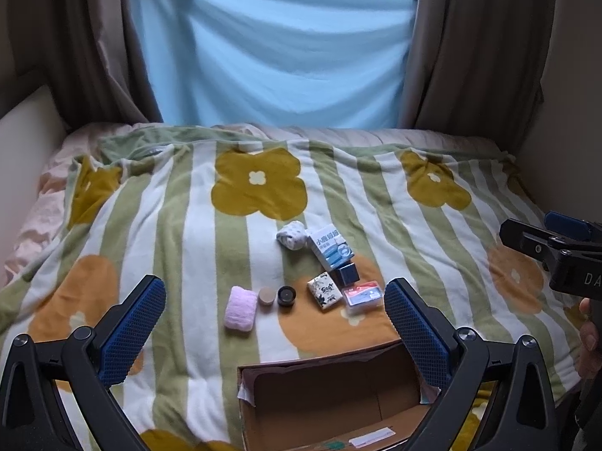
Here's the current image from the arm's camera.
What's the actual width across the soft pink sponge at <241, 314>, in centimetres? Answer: about 5.4 cm
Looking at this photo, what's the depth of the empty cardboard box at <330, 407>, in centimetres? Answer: about 32.9 cm
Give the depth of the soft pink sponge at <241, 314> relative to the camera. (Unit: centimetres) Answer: about 43.8 cm
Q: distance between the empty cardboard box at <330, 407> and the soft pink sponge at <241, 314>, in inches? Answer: about 9.0 in
